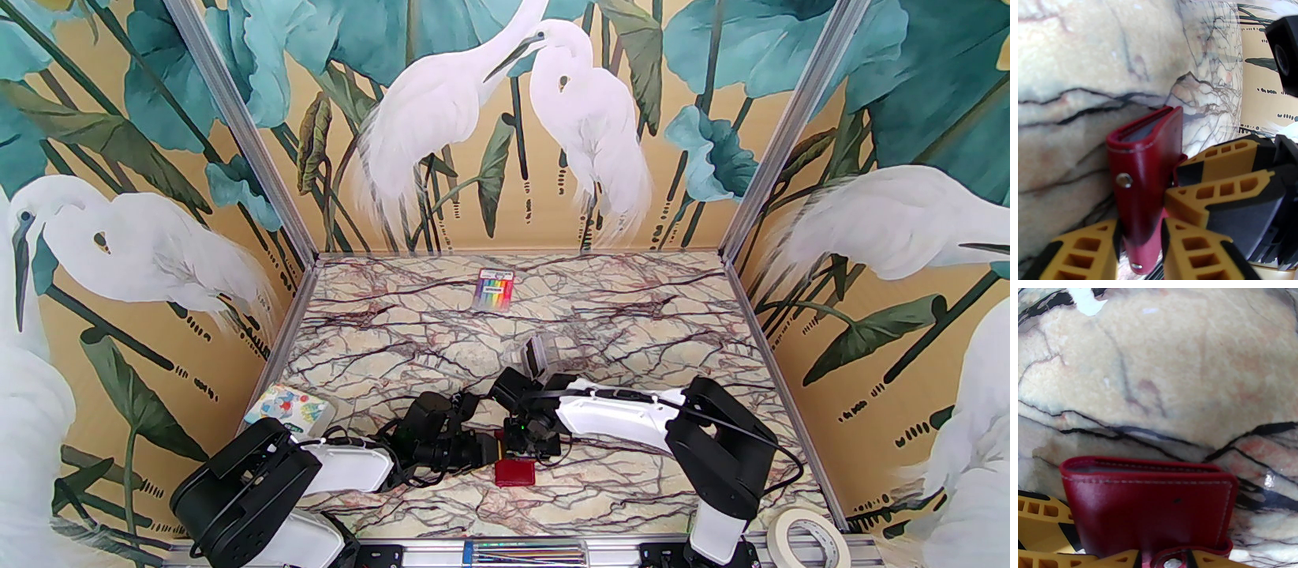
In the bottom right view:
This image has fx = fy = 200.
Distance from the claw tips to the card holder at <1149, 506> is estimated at 1.1 inches.
